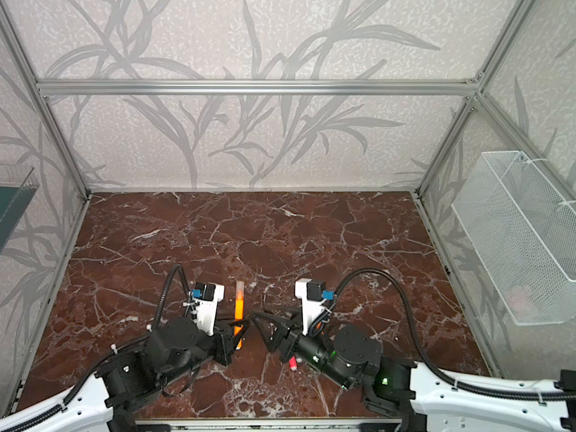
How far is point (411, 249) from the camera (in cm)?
108.8
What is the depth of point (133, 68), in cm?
94.6
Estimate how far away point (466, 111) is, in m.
1.011
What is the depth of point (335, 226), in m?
1.147
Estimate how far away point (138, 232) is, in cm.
112.9
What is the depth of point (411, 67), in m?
0.954
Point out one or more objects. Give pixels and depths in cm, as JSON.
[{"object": "white wire mesh basket", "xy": [537, 271], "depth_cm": 78.5}]
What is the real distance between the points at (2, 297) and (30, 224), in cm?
21.2
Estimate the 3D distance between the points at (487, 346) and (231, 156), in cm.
90.3
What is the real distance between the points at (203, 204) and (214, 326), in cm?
61.4
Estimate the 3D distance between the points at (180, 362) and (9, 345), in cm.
58.1
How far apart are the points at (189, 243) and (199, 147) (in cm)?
31.0
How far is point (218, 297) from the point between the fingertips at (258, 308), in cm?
8.6
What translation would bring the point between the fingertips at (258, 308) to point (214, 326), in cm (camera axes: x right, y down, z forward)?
-8.3, 2.1, -4.8
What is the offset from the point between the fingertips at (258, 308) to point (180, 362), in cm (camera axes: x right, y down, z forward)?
-13.0, 5.6, -12.3
